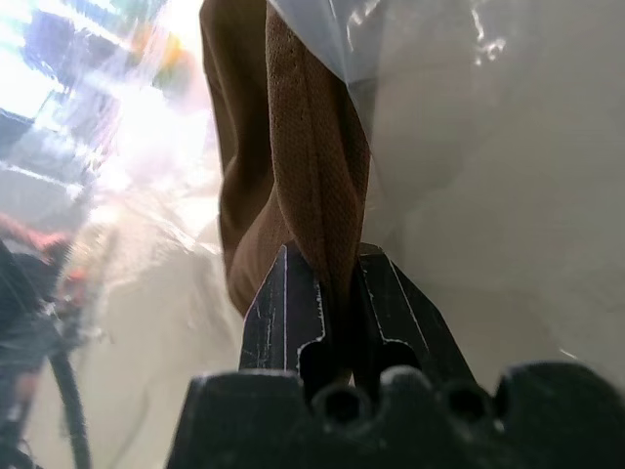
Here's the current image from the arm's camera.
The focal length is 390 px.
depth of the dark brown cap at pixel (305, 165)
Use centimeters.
About 7.2 cm from the camera.

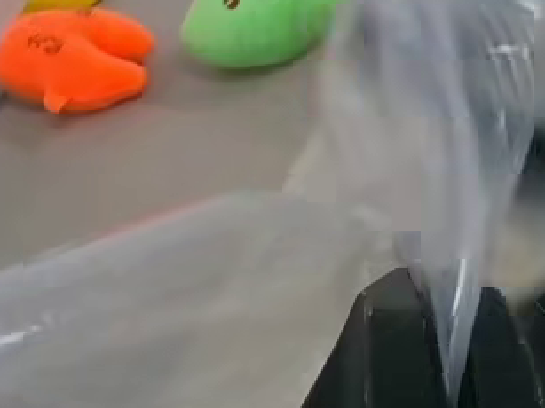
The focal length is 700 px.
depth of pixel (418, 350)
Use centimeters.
About 6.8 cm from the camera.

